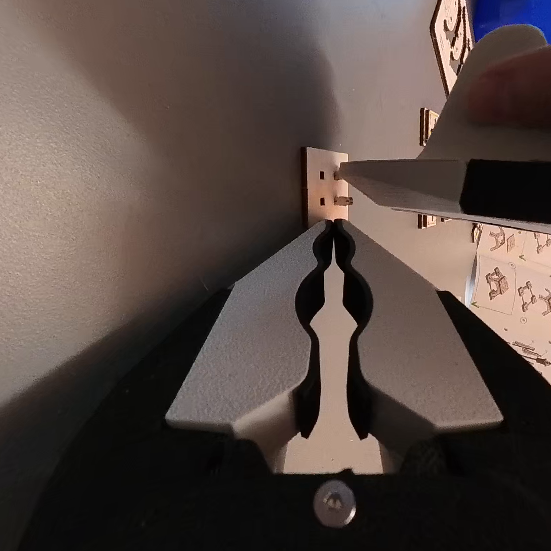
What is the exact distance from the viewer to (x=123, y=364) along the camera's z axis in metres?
0.097

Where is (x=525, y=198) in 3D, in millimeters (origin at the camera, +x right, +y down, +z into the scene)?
(61, -19, 77)

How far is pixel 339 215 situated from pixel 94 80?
104mm

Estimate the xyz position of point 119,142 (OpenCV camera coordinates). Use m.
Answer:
(-0.035, -0.032, 0.089)

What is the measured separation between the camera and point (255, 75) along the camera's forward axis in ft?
0.380

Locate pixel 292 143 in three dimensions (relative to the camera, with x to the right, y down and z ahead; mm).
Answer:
(8, -50, 133)

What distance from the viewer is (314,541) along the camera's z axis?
48 millimetres

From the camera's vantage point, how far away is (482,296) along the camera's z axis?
1.295ft

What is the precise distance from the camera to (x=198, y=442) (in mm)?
65

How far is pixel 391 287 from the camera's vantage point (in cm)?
9.2

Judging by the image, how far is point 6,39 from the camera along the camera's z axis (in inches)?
2.84

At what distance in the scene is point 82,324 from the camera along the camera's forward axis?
0.292 feet

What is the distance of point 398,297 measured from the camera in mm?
89
